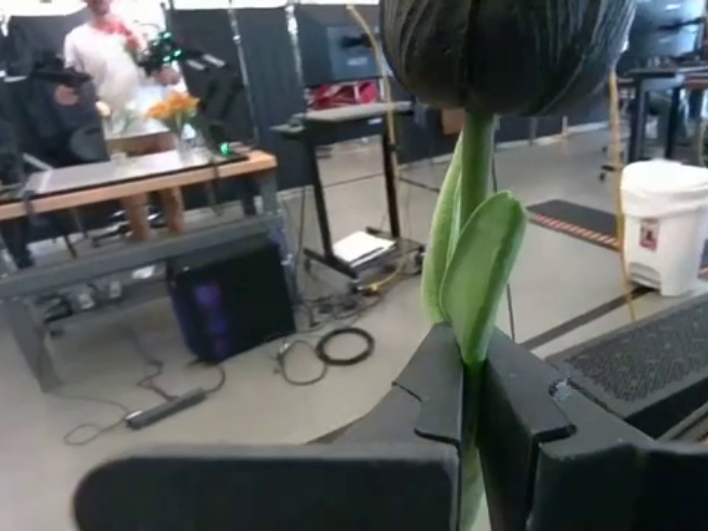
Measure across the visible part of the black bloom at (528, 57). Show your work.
Physical span: about 4.4 cm
Opposite edges: (387, 57), (617, 57)
Span in pixels = 617 - 387 = 230 px
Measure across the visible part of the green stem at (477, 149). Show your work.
Physical span: about 1.9 cm
Opposite edges: (474, 209), (480, 112)
Span in pixels = sqrt((480 - 474)^2 + (209 - 112)^2) = 97 px
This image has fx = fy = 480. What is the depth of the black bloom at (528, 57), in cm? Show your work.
Distance from the camera = focal length * physical span / span in pixels = 480 * 4.4 / 230 = 9.2 cm
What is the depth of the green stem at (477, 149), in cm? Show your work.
Distance from the camera = focal length * physical span / span in pixels = 480 * 1.9 / 97 = 9.4 cm
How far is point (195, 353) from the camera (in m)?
2.225
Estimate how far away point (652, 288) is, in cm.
250.1
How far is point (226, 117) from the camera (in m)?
2.486
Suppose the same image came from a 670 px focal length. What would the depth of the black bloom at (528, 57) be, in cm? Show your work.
Distance from the camera = focal length * physical span / span in pixels = 670 * 4.4 / 230 = 12.8 cm
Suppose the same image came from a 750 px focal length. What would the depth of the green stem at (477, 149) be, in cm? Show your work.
Distance from the camera = focal length * physical span / span in pixels = 750 * 1.9 / 97 = 14.7 cm
